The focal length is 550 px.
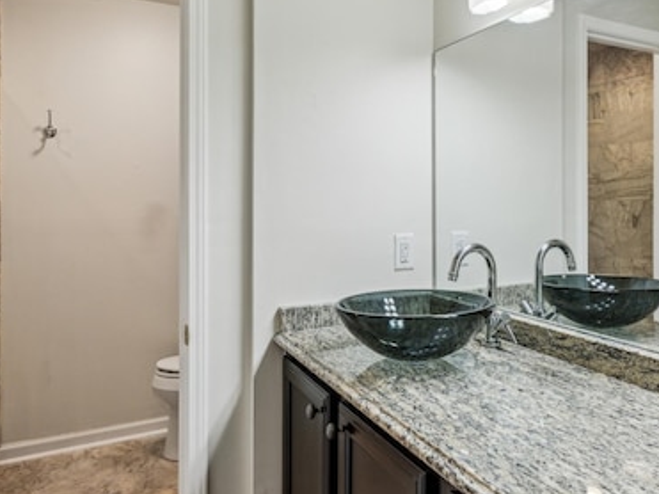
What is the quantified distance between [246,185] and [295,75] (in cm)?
38

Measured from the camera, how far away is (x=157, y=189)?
3.23 metres

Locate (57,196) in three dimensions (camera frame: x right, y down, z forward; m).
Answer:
(-1.42, -0.28, 3.05)

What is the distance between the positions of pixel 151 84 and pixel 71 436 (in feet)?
6.40

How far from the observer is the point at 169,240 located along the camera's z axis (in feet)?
10.8

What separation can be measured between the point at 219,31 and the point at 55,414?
2403mm

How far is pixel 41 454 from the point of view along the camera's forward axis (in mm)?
3104

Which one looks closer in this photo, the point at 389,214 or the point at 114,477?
the point at 389,214

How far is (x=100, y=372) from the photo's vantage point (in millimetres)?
3215

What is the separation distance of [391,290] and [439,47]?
0.87 meters

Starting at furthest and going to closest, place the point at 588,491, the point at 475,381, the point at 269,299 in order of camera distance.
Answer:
the point at 269,299 → the point at 475,381 → the point at 588,491

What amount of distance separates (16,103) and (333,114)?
2001 mm

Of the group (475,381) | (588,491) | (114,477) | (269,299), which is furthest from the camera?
(114,477)

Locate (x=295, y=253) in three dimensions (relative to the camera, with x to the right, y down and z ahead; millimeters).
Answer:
(-100, 15, 1749)

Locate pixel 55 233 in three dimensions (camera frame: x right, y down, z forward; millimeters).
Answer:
(-1432, -84, 3073)

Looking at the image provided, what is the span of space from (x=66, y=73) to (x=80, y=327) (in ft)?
4.46

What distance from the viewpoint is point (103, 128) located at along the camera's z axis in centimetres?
310

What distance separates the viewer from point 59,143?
9.93 feet

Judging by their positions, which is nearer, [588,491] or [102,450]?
[588,491]

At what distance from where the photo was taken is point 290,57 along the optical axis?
1687 millimetres

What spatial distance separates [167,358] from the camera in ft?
10.6

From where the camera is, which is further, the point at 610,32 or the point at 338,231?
the point at 338,231

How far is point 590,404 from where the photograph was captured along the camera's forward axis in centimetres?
109
